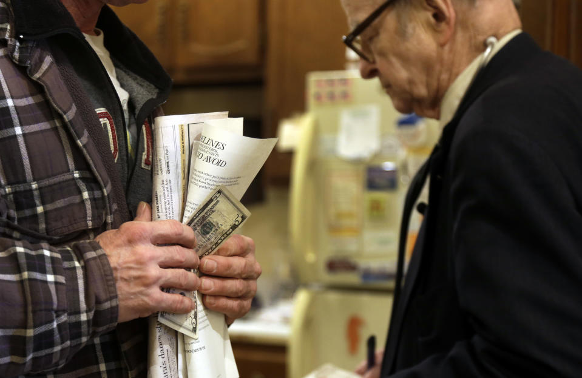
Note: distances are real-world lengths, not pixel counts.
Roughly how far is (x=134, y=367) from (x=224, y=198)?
260 millimetres

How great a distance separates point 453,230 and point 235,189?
1.26ft

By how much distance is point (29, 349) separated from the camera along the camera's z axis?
1.93ft

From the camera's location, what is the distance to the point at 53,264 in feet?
2.01

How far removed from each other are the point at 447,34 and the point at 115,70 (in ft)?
2.11

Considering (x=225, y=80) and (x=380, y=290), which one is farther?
(x=225, y=80)

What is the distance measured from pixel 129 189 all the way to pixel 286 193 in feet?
7.55

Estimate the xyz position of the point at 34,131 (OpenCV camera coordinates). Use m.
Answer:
(-0.31, -0.07, 0.66)

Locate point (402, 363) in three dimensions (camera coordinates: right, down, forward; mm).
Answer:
(217, 339, 1067)

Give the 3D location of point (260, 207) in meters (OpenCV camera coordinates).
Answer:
(-0.17, 0.10, 3.09)

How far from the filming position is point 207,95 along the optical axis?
321cm

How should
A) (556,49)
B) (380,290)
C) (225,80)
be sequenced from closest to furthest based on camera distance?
(556,49), (380,290), (225,80)

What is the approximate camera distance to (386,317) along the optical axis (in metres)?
2.11

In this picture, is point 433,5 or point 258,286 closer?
point 433,5

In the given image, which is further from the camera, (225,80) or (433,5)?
(225,80)

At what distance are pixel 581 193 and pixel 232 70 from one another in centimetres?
221

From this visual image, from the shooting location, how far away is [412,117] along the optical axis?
2.07m

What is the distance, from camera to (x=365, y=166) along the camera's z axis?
216 centimetres

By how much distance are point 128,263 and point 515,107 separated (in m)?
0.62

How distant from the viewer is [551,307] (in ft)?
2.54

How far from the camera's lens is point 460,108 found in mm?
1002

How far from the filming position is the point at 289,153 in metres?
2.63

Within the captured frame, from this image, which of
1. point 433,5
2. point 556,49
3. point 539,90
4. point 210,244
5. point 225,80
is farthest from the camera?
point 225,80
